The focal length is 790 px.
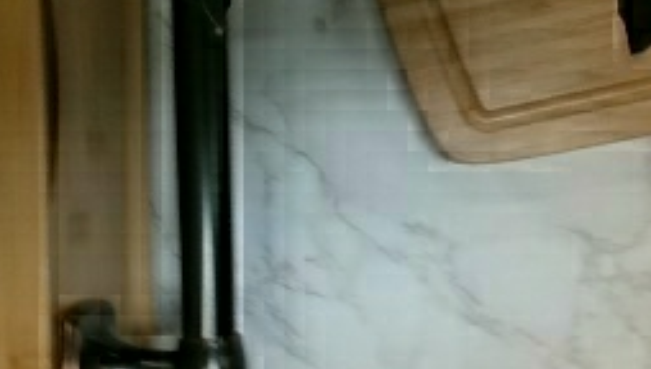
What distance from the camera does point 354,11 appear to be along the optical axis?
37.9 cm

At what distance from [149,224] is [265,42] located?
10.4cm

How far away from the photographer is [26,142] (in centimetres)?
25.1

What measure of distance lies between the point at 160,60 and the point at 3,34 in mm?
136

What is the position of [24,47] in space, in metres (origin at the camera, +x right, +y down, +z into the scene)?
(-0.098, -0.045, 0.252)

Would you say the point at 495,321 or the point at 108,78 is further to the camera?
the point at 495,321

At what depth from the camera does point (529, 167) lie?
0.37 meters

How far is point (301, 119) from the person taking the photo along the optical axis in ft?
1.25

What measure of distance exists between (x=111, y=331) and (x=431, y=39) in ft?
0.62

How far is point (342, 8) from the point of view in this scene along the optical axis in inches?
14.94

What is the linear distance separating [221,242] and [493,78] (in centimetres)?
14.8

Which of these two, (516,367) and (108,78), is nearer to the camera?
(108,78)

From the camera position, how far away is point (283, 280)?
1.253 feet

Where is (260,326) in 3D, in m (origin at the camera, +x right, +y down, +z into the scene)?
(-0.032, 0.069, 0.382)

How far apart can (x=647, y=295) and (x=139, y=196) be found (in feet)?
0.78

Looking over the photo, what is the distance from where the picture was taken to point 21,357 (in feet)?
0.82

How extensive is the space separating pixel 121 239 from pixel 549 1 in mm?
216

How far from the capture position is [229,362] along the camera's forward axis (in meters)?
0.29

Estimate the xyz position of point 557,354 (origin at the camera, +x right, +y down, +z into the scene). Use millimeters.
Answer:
(106, 78, 373)

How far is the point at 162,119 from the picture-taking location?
38.5 cm

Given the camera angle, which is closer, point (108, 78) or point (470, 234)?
point (108, 78)
